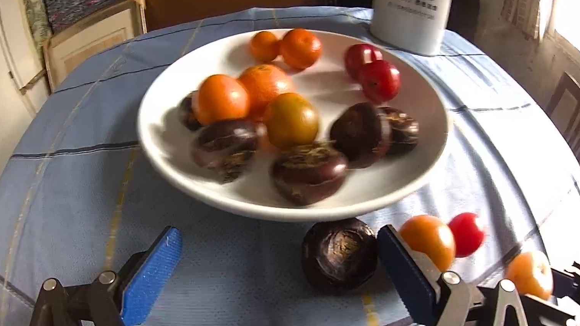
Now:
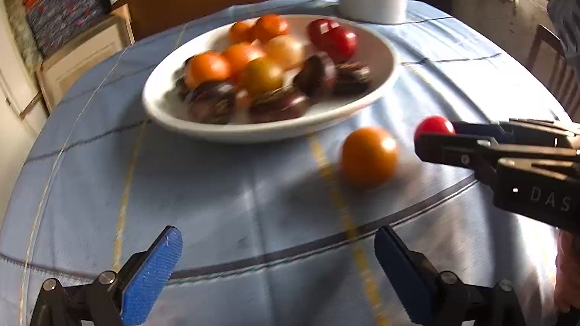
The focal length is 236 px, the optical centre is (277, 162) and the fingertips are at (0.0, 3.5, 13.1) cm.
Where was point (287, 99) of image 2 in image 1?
[324, 169]
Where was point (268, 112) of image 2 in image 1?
[298, 183]
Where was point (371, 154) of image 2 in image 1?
[426, 249]
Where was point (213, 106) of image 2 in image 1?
[225, 158]
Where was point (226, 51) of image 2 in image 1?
[247, 74]
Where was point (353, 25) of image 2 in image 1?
[390, 54]
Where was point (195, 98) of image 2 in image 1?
[203, 143]
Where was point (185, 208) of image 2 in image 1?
[181, 280]
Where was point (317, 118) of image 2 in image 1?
[361, 201]
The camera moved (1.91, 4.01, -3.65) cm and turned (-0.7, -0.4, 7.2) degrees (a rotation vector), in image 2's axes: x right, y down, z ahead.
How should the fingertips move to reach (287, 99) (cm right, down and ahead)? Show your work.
Same point in image 1: (324, 169)
Lens distortion: small
Corrected for the turn = (324, 169) rotated by (0.7, 0.4, -7.2) degrees = (326, 160)
Parallax in y = 160 − 99 = 61 px
Pixels from centre = 160 − 162 = -2 px
Depth = (focal length × move down − pixels from centre × move ahead) / parallax = (236 × 4.01 − (-2) × (-3.65)) / 61 = (946.36 − 7.3) / 61 = 939.06 / 61 = 15.4 cm
Right of the camera = (x − centre x) × depth / focal length = (287 − 277) × 15.4 / 236 = 0.7 cm
Down from the camera = (y − centre y) × depth / focal length = (99 − 162) × 15.4 / 236 = -4.1 cm
Offset = (right, down, depth) − fingertips = (0.7, -4.1, 15.4) − (0.0, 3.5, 13.1) = (0.7, -7.6, 2.3) cm
Between the fingers? no
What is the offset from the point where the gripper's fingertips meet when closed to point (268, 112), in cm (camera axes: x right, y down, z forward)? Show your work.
Same point in image 1: (298, 183)
Lens distortion: small
Corrected for the turn = (298, 183) rotated by (0.7, 0.4, -7.2) degrees = (302, 177)
Parallax in y = 177 − 112 = 65 px
Pixels from centre = 177 − 162 = 15 px
Depth = (focal length × move down − pixels from centre × move ahead) / parallax = (236 × 4.01 − 15 × (-3.65)) / 65 = (946.36 − (-54.75)) / 65 = 1001.11 / 65 = 15.4 cm
Right of the camera = (x − centre x) × depth / focal length = (268 − 277) × 15.4 / 236 = -0.6 cm
Down from the camera = (y − centre y) × depth / focal length = (112 − 162) × 15.4 / 236 = -3.3 cm
Offset = (right, down, depth) − fingertips = (-0.6, -3.3, 15.4) − (0.0, 3.5, 13.1) = (-0.6, -6.8, 2.3) cm
Between the fingers? no
